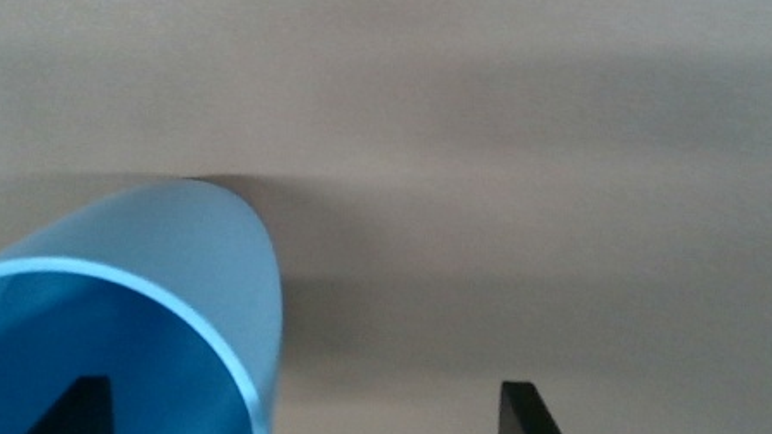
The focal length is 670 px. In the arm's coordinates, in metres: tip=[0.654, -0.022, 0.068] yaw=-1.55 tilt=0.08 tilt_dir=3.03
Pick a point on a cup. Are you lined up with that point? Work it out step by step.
Cup: at (190, 269)
Spot straight below the gripper: (325, 282)
Error right in the picture ≈ -0.023 m
Error up in the picture ≈ 0.039 m
Picture right, in the arm's axes = (cos(yaw), sin(yaw)) = (cos(-1.55), sin(-1.55)) = (0.021, -1.000)
Picture up, in the arm's axes = (-sin(yaw), cos(yaw)) = (1.000, 0.021)
Move = error right * picture right + error up * picture up = -0.023 * (0.021, -1.000) + 0.039 * (1.000, 0.021) = (0.039, 0.024) m
Goal = tip + move = (0.654, -0.022) + (0.039, 0.024) = (0.693, 0.002) m
Length of the move = sqrt(0.039^2 + 0.024^2) = 0.046 m
Lined up (within 0.02 m)? 0.046 >= 0.02, so no
